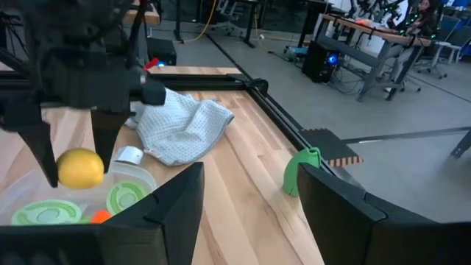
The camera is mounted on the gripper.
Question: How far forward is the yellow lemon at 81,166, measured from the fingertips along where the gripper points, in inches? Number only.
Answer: 4.4

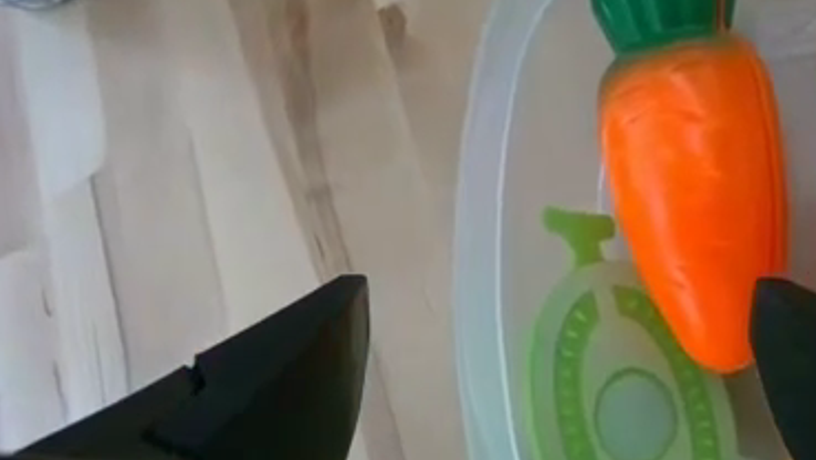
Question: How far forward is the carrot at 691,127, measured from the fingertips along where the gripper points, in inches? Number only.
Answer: 2.2

